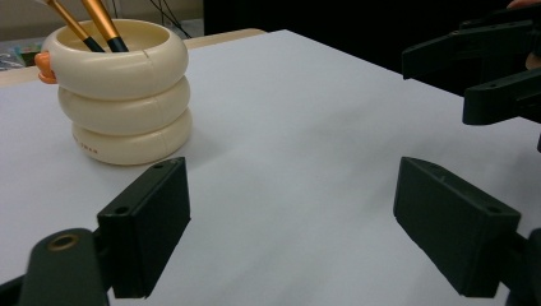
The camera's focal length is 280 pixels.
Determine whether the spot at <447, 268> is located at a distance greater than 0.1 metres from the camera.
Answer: no
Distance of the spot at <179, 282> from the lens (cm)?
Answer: 17.4
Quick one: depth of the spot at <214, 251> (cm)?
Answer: 19.3
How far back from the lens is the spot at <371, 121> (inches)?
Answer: 14.0
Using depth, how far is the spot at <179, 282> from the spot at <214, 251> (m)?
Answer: 0.030
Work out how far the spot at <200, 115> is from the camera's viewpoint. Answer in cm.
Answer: 32.2
